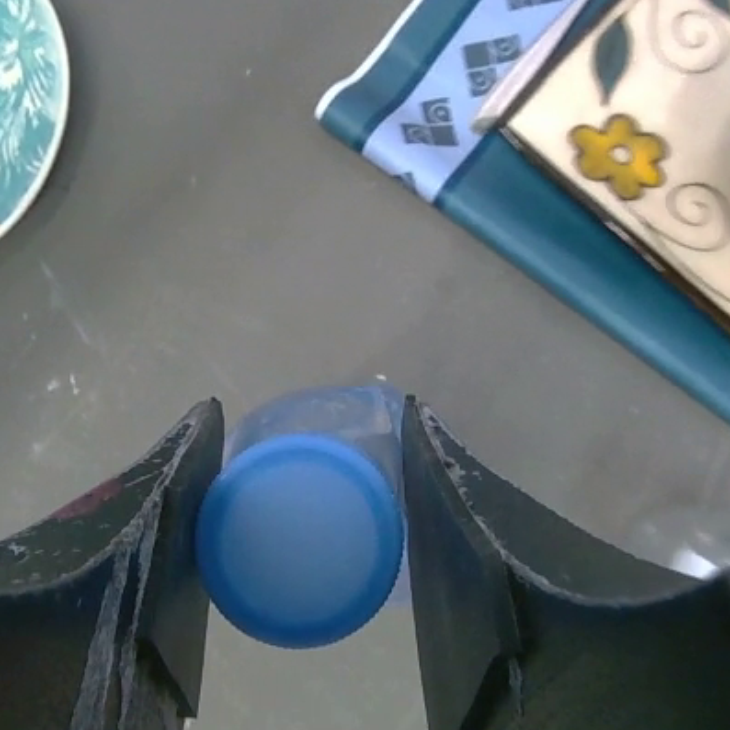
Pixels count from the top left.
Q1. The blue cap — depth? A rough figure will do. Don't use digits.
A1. Eleven centimetres

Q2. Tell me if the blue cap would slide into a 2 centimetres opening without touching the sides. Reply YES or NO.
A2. NO

